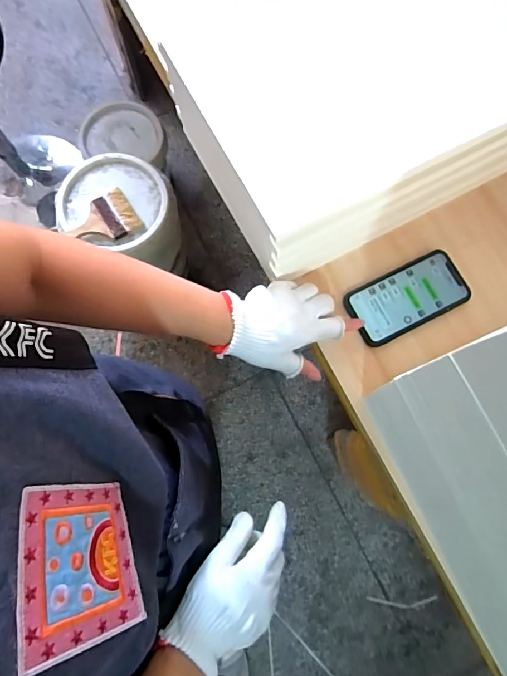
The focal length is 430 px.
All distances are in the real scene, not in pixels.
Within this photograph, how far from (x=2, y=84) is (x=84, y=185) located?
0.969 m

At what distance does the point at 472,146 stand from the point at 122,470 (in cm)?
45.5

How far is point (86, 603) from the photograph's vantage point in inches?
8.90

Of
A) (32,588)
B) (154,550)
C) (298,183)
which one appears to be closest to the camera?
(32,588)

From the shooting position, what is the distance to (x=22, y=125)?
1514 millimetres

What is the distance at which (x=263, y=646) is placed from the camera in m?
1.167

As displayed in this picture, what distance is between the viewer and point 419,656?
117.0cm

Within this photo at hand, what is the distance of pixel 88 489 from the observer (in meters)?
0.254

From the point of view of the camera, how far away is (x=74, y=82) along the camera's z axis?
1.553 meters

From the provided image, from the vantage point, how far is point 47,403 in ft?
0.763

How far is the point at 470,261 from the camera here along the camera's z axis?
0.551 meters

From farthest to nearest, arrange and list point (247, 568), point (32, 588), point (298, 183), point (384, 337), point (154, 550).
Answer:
1. point (298, 183)
2. point (384, 337)
3. point (247, 568)
4. point (154, 550)
5. point (32, 588)

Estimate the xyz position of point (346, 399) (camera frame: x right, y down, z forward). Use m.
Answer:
(0.114, 0.076, 0.531)

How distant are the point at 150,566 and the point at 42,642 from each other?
11.8 centimetres

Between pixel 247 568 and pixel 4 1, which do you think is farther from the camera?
pixel 4 1

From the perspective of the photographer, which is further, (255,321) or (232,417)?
(232,417)

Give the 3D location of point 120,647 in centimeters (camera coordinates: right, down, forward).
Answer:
(-7.3, 16.9, 23.5)

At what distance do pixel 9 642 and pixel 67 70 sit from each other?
1845mm

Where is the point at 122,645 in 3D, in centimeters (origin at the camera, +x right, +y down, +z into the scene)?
(-7.2, 16.9, 23.7)

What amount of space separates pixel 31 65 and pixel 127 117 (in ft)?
2.129

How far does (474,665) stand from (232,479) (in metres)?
0.830

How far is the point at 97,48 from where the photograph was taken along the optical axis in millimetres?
1573

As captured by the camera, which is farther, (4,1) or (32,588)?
(4,1)
